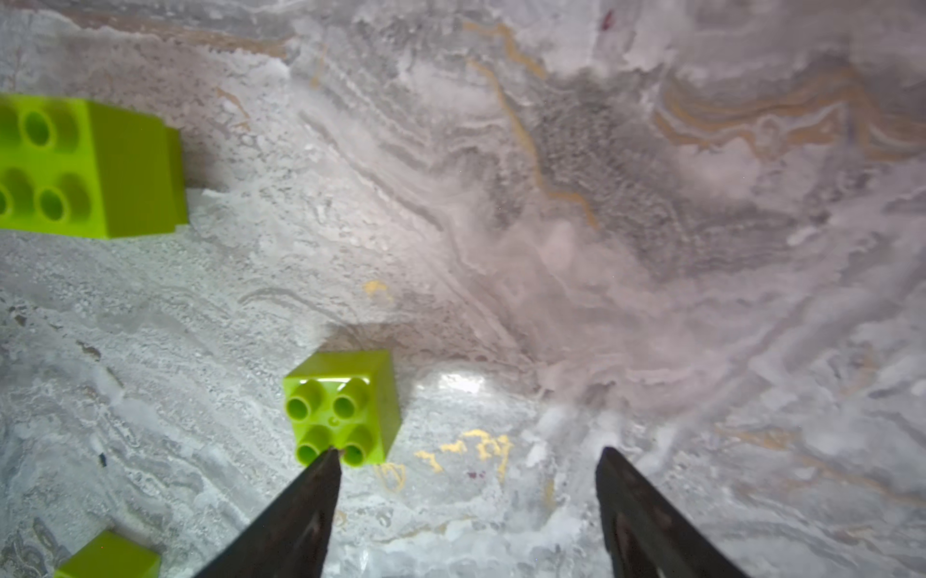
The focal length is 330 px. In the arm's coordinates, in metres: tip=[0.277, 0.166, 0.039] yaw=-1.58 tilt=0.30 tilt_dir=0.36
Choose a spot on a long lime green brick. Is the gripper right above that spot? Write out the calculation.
Long lime green brick: pixel (91, 167)
Spot straight below the gripper: (473, 408)
Gap right in the image ≈ -0.093 m
Gap up in the image ≈ 0.077 m
Image right, in the arm's axes = (cos(yaw), sin(yaw)) = (cos(-1.58), sin(-1.58)) = (-0.009, -1.000)
Image up, in the arm's axes = (-sin(yaw), cos(yaw)) = (1.000, -0.009)
Move = gap right * image right + gap up * image up = -0.093 * (-0.009, -1.000) + 0.077 * (1.000, -0.009) = (0.078, 0.092) m
Target = tip + move = (0.277, 0.166) + (0.078, 0.092) = (0.355, 0.258) m
Distance to move = sqrt(0.078^2 + 0.092^2) = 0.121 m
Lined up (within 0.02 m)? 0.121 >= 0.02, so no
